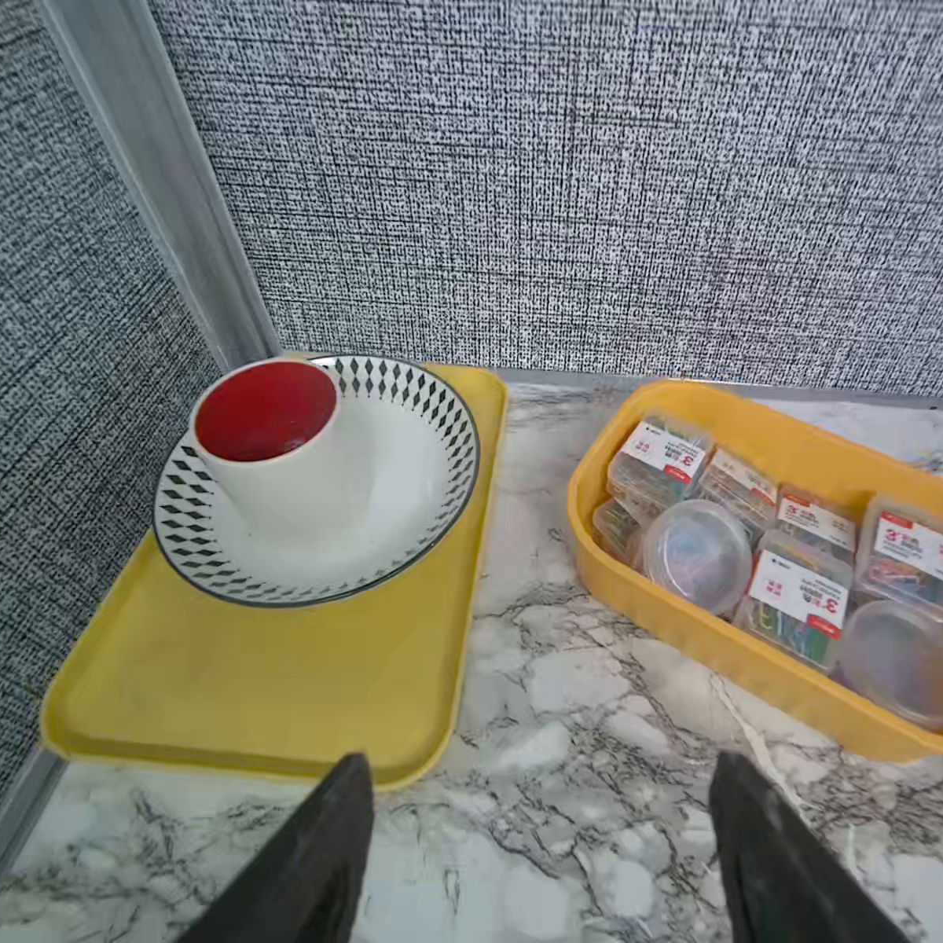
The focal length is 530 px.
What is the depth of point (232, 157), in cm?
39.2
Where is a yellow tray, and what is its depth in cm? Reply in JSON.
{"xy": [199, 682], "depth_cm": 29.0}
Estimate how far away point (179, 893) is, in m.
0.238
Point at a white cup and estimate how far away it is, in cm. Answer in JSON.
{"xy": [268, 398], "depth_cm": 31.4}
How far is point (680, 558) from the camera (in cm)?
29.0
